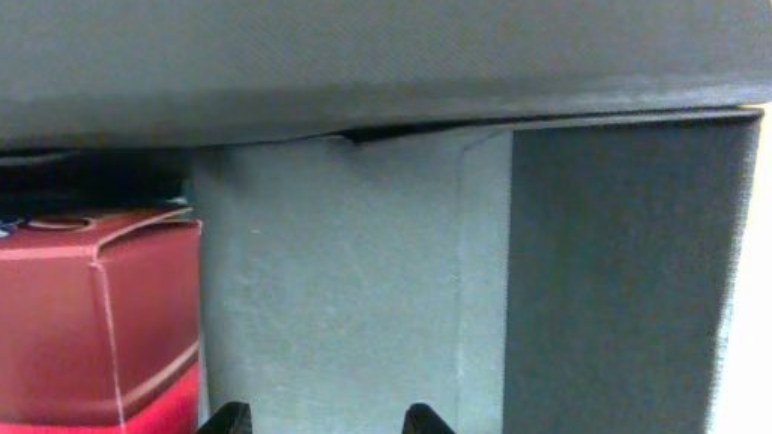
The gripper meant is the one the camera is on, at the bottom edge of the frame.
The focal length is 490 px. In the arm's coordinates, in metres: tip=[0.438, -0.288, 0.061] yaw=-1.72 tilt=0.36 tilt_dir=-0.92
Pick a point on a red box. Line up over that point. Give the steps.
Red box: at (5, 362)
Where the gripper would land: (269, 319)
Gap right in the picture ≈ -0.045 m
Gap up in the picture ≈ 0.028 m, after correcting for the viewing angle (in raw pixels, the point is below the landing spot)
Picture right, in the arm's axes = (cos(yaw), sin(yaw)) = (cos(-1.72), sin(-1.72)) = (-0.149, -0.989)
Picture up, in the arm's axes = (-sin(yaw), cos(yaw)) = (0.989, -0.149)
Move = gap right × picture right + gap up × picture up = -0.045 × (-0.149, -0.989) + 0.028 × (0.989, -0.149) = (0.034, 0.040) m
Target = tip + move = (0.438, -0.288) + (0.034, 0.040) = (0.472, -0.248) m
Distance to move = √(0.034² + 0.040²) = 0.052 m
Lined up before the move (within 0.02 m)? 0.052 ≥ 0.02, so no
